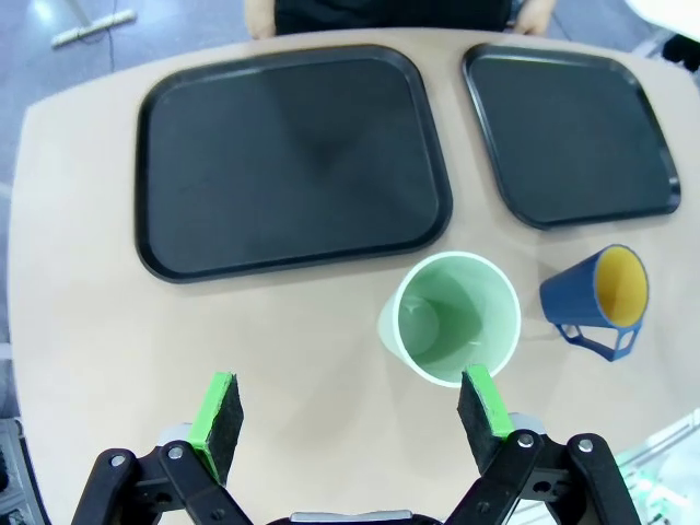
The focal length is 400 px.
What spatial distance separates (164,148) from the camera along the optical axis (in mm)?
412

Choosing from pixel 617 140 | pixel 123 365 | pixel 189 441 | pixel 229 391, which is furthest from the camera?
pixel 617 140

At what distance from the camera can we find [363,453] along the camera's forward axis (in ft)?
1.23

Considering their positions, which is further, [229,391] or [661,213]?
[661,213]

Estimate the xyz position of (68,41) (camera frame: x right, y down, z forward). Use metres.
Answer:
(-1.396, -1.129, 1.365)

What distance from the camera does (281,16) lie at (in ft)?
1.63

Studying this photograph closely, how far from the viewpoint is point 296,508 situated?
35.9 cm

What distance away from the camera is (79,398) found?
359mm

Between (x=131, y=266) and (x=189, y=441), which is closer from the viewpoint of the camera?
(x=189, y=441)

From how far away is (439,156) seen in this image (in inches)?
16.39

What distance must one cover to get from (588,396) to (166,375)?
0.48 metres

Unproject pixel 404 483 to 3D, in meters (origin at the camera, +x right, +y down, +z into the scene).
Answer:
(0.057, 0.225, 0.371)

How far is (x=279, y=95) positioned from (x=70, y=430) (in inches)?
18.37

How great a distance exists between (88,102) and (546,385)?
676 mm

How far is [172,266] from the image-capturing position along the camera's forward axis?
391mm

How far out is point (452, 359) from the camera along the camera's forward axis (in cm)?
32.4

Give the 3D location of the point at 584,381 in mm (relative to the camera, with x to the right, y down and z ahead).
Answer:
(279, 134, 400)

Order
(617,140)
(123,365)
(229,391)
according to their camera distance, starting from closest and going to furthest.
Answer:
(229,391) → (123,365) → (617,140)

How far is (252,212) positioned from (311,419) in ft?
0.73

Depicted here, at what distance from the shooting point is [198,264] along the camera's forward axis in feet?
1.29

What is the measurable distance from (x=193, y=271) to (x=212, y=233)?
0.148 ft

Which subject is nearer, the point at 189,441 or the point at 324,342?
the point at 189,441

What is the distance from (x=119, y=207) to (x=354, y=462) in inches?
14.98
